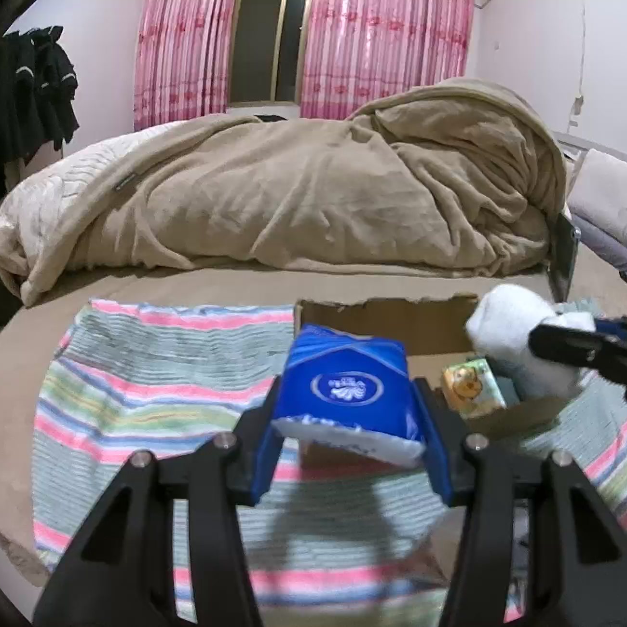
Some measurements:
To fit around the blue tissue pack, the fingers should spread 5 centimeters.
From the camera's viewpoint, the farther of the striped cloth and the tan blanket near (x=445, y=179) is the tan blanket.
